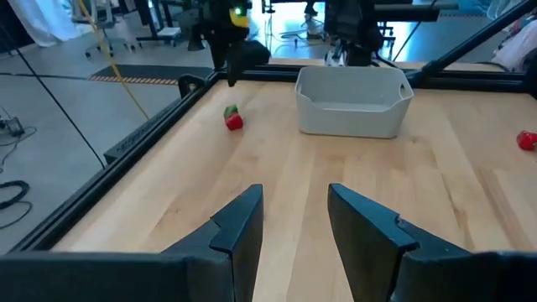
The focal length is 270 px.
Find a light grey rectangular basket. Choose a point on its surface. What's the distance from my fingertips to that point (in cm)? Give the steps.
Where the fingertips would meet: at (295, 201), depth ≈ 11.0 cm
Light grey rectangular basket: at (353, 99), depth ≈ 55.9 cm
Forward = object depth - fingertip depth = 55.9 - 11.0 = 44.9 cm
Right of the fingertips ≈ 16.1 cm
Down from the fingertips ≈ -13.2 cm
Distance = √(forward² + right² + down²) = √(44.9² + 16.1² + (-13.2)²) = 49.5 cm
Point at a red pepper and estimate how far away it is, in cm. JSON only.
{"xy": [233, 121], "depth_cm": 52.2}
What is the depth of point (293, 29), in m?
3.713
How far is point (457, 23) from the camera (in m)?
3.666
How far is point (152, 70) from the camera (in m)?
3.324
